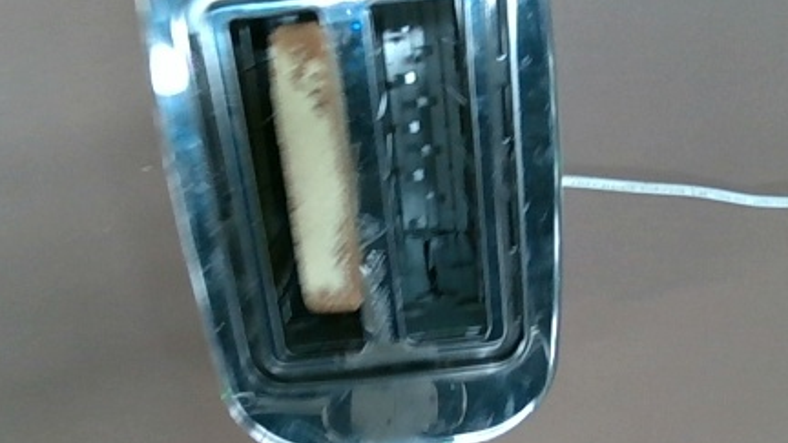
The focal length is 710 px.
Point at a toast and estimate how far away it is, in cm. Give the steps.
Location: (318, 168)
Edges: (296, 24), (340, 313)
Apparent span = √((340 - 296)² + (313 - 24)²) = 292 px
Actual span ≈ 11.6 cm
Distance = focal length × actual span / apparent span = 710 × 11.6 / 292 = 28.2 cm
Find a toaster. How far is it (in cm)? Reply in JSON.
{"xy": [522, 150], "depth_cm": 27.6}
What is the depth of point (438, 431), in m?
0.31
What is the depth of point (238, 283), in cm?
29.1
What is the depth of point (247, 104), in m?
0.27
